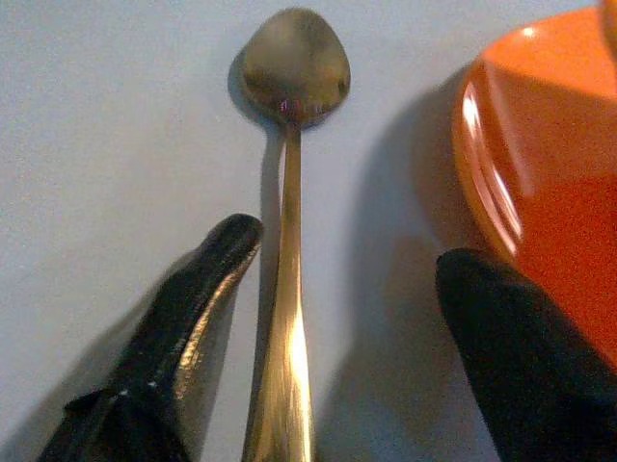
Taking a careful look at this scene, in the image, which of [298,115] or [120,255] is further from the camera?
[298,115]

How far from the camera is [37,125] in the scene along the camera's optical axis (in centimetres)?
11.9

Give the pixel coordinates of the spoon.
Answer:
[288, 193]

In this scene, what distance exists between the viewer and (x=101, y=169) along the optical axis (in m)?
0.115

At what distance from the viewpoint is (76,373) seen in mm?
87

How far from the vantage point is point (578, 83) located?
0.149 metres

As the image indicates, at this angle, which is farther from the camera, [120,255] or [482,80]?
[482,80]

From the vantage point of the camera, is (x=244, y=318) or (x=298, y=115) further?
(x=298, y=115)

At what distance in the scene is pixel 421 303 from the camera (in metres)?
0.107

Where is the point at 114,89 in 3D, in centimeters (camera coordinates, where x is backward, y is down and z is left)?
(-12.9, -4.7, 6.6)

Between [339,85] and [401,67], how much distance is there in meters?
0.033

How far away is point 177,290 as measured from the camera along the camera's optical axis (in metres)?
0.072

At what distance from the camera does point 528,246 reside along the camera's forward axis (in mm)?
115

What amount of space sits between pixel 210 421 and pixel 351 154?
0.286ft

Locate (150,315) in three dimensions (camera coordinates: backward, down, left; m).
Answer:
(-0.067, 0.015, 0.028)

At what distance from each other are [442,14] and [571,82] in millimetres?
59

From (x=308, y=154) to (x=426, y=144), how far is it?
0.135ft

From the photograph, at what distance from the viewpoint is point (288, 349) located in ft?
0.296
